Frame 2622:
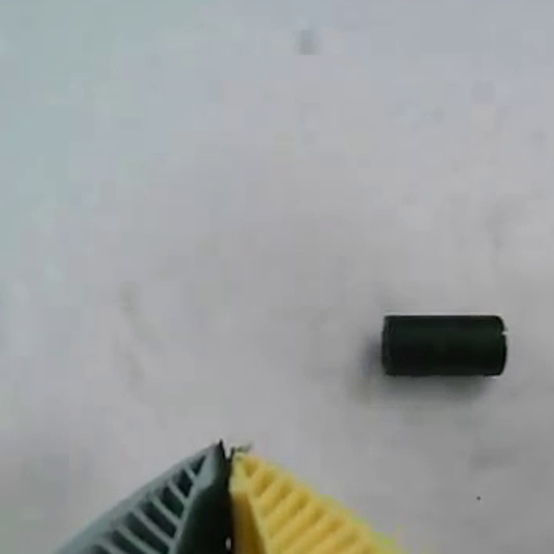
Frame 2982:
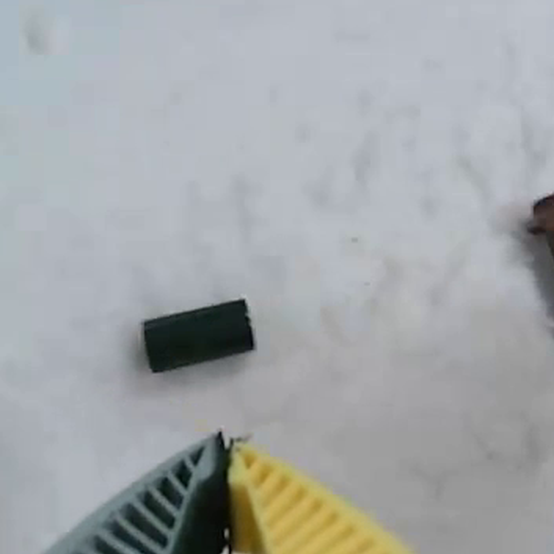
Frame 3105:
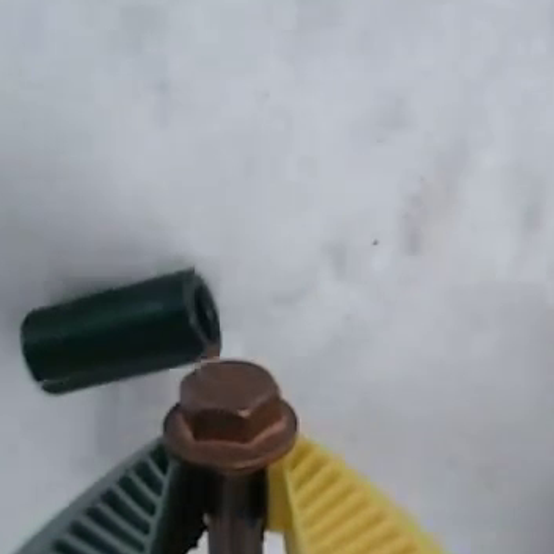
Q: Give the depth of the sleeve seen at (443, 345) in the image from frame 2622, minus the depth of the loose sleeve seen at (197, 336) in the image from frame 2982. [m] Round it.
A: -0.04
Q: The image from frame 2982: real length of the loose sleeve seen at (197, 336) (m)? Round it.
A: 0.04
